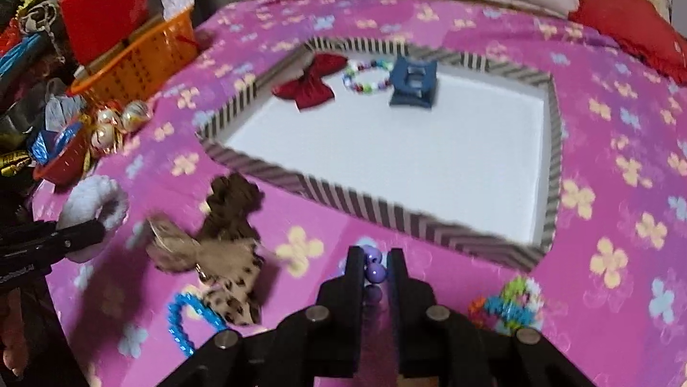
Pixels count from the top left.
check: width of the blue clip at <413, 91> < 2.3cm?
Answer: No.
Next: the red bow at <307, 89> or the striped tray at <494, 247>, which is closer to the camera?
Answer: striped tray
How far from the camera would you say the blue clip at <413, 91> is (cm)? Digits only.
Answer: 28.4
